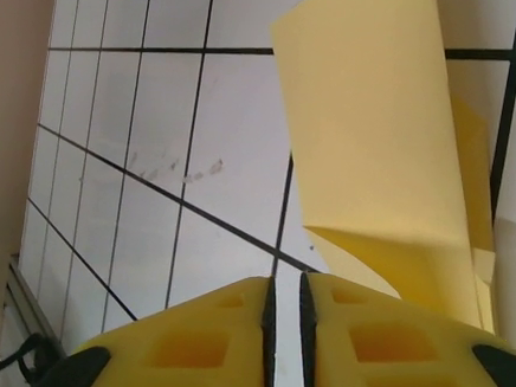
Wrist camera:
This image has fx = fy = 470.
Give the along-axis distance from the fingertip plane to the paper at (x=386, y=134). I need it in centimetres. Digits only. 9.0
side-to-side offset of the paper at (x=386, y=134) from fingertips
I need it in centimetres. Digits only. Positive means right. +3.8
